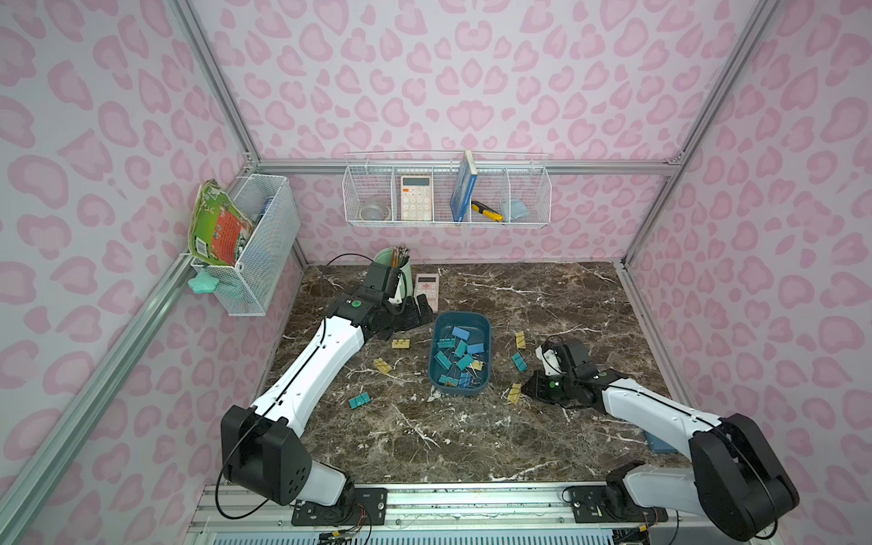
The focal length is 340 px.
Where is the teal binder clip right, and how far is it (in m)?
(522, 364), 0.959 m
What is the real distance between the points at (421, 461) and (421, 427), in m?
0.080
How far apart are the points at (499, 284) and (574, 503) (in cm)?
65.2
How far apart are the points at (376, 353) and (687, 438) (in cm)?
76.0
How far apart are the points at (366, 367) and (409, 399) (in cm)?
16.3
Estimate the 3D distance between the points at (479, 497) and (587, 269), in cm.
82.2
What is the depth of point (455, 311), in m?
1.100
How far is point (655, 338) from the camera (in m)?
1.052
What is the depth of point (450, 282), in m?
1.173
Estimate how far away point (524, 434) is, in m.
0.853
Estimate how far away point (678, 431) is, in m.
0.482
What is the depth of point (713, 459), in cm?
42.1
